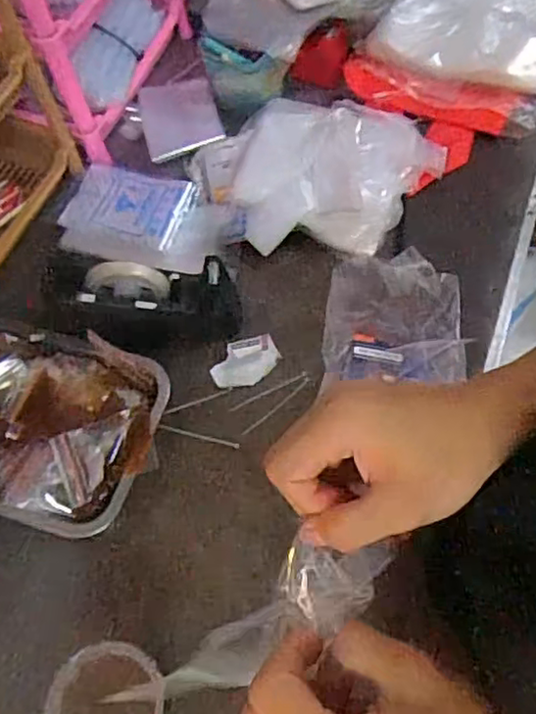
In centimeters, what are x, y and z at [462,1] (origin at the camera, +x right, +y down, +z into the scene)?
(29.5, -53.8, 93.2)

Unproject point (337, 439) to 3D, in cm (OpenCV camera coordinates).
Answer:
(3.6, 4.0, 32.5)

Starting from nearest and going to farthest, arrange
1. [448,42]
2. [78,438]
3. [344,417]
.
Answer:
1. [344,417]
2. [78,438]
3. [448,42]

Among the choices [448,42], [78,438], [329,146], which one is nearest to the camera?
[78,438]

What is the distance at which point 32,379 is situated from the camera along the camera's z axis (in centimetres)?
71.8

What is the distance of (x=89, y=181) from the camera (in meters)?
0.850

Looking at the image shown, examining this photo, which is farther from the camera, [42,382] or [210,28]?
[210,28]

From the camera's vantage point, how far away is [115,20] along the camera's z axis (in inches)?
34.81

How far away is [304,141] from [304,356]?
0.281 meters

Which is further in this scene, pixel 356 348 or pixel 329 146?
pixel 329 146

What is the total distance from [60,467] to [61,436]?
3.1 centimetres

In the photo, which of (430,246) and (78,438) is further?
(430,246)

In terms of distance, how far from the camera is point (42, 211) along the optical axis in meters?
0.843

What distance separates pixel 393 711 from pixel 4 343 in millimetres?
594

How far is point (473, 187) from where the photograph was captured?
0.832m

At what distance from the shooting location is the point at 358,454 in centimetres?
32.6

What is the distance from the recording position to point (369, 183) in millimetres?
801

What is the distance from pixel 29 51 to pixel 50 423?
418 millimetres

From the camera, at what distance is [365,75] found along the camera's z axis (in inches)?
33.90

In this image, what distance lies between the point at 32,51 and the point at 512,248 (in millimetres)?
618

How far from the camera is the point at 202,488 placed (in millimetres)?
687

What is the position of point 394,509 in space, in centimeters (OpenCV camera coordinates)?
(6.4, 7.5, 32.7)

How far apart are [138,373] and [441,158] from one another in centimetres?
47.6
